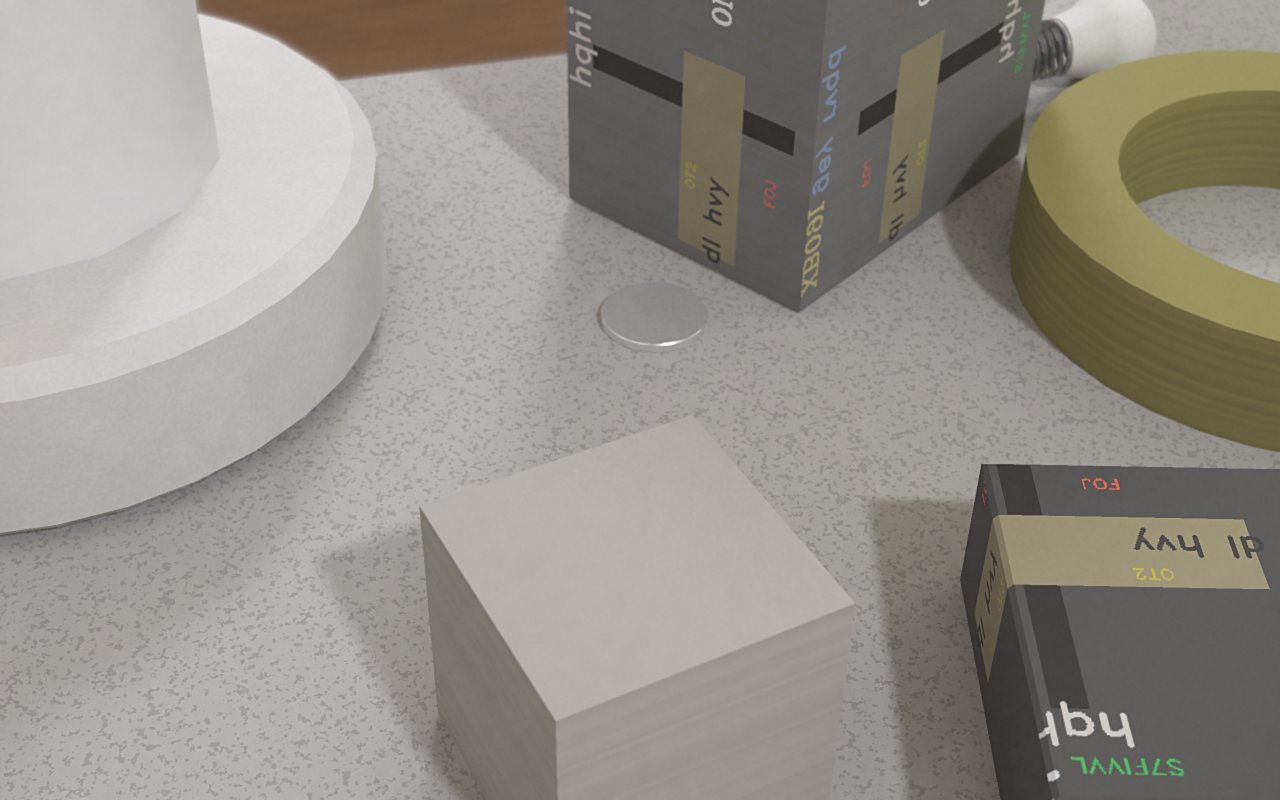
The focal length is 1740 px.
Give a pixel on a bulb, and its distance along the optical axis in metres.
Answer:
(1094,38), 0.409 metres

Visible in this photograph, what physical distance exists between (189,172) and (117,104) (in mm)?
25

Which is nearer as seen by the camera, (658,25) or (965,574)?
(965,574)

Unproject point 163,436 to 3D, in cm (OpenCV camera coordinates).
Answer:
(-8.0, 0.6, 29.2)

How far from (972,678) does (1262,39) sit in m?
0.243

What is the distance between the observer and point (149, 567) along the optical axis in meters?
0.291

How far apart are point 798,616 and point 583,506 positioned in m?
0.035

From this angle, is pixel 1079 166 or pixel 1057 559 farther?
pixel 1079 166

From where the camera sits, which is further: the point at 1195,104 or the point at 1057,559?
the point at 1195,104

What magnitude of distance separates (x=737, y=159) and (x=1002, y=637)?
0.122 metres

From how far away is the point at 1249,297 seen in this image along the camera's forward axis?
0.314 metres

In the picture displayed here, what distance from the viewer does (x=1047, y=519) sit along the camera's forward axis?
0.263m

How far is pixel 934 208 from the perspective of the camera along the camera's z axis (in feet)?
1.231

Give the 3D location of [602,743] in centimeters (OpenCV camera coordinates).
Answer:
(-0.5, 4.3, 21.7)

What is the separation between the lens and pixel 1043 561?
0.256 meters

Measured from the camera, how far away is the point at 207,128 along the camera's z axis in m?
0.318

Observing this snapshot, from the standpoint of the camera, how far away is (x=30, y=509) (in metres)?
0.289

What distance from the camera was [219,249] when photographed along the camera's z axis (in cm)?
30.2
